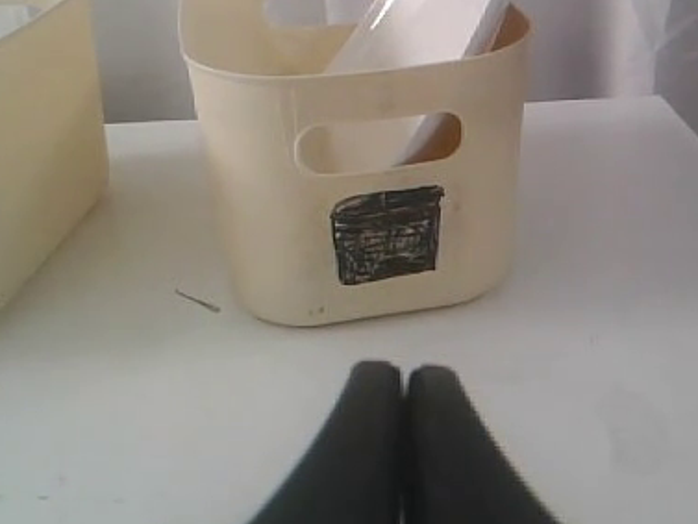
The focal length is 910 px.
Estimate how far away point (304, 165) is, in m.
0.42
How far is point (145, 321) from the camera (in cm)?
48.0
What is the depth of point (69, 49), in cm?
52.1
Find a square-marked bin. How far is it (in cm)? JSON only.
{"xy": [337, 232], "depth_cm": 43.7}
